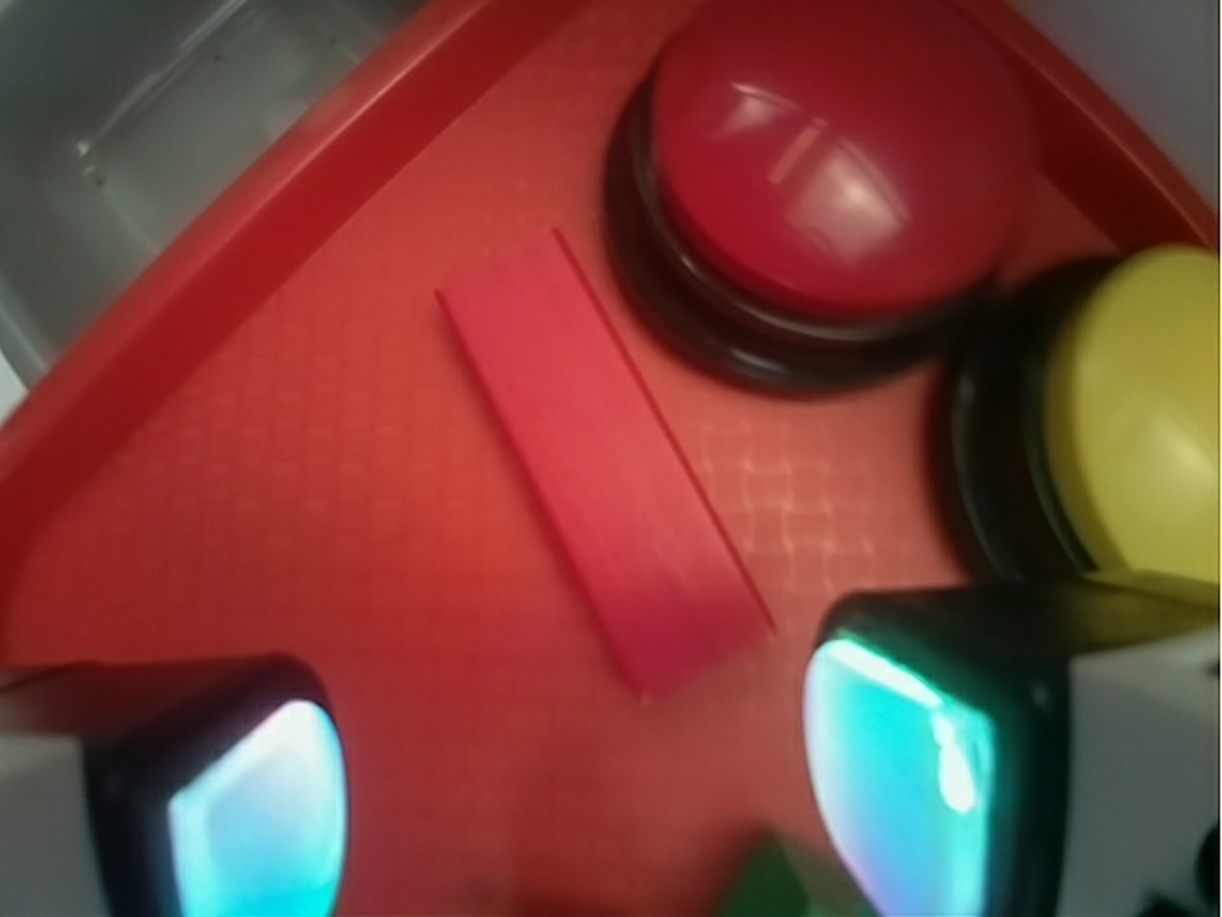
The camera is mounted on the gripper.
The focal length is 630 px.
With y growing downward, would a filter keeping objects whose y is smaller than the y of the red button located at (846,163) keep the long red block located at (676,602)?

no

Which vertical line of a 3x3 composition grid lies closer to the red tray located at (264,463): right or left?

left

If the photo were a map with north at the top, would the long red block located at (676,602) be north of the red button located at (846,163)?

no

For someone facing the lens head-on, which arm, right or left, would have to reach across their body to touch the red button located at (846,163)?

right

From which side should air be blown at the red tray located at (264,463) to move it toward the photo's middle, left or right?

left

